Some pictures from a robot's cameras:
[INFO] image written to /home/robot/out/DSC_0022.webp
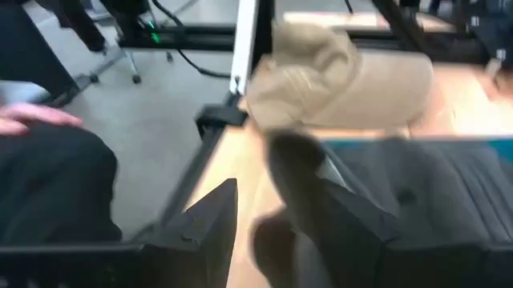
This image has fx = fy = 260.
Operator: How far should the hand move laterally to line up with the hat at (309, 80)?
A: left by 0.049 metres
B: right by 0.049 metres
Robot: B
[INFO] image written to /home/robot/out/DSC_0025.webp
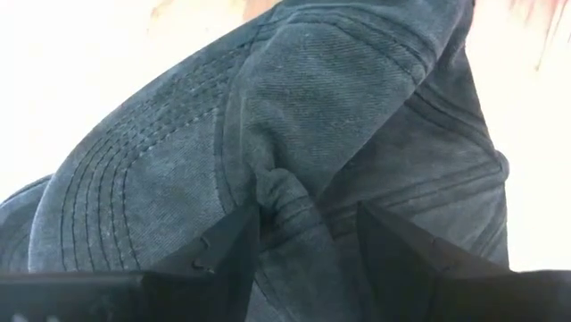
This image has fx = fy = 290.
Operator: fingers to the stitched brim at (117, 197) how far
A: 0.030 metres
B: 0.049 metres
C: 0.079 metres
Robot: C
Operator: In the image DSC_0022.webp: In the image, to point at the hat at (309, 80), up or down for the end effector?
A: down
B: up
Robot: B
